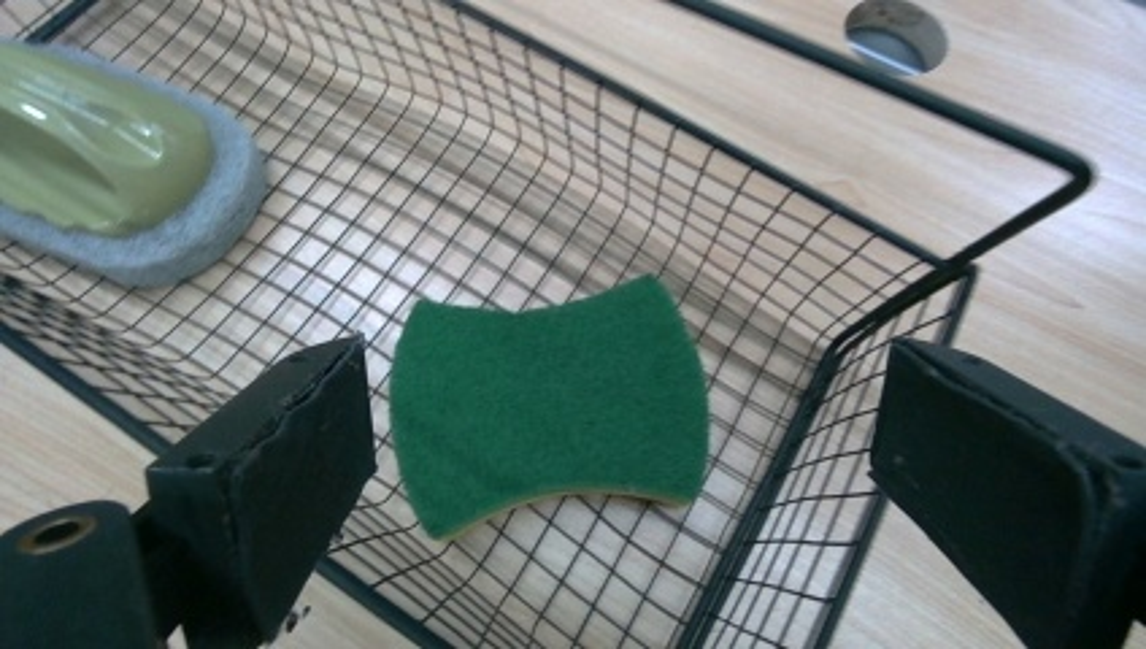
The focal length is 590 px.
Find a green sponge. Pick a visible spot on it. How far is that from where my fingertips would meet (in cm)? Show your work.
Where the fingertips would meet: pixel (618, 358), depth ≈ 11.2 cm
Green sponge: pixel (550, 401), depth ≈ 18.5 cm
Forward = object depth - fingertip depth = 18.5 - 11.2 = 7.3 cm
Right of the fingertips ≈ -1.6 cm
Down from the fingertips ≈ 1.8 cm
Straight-line distance = √(forward² + right² + down²) = √(7.3² + (-1.6)² + 1.8²) = 7.7 cm
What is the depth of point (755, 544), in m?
0.196
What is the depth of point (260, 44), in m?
0.269
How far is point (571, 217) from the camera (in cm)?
24.1
